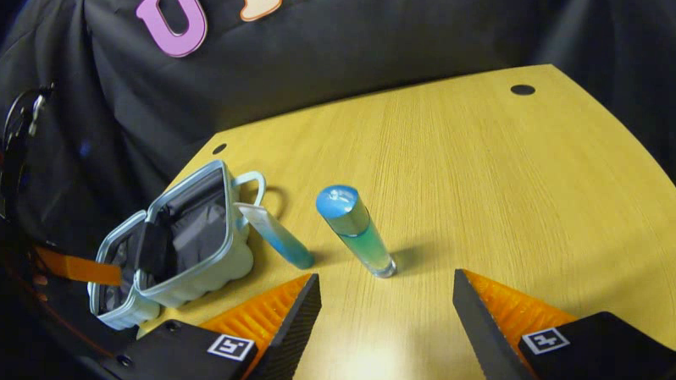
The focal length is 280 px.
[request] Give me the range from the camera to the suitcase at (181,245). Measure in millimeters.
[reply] Roughly 470 millimeters
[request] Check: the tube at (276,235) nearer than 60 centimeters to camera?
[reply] Yes
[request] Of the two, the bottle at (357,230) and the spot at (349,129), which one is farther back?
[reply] The spot at (349,129)
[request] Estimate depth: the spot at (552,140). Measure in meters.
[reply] Roughly 0.330 meters
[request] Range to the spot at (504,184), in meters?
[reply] Roughly 0.323 meters
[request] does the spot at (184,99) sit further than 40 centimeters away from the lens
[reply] Yes
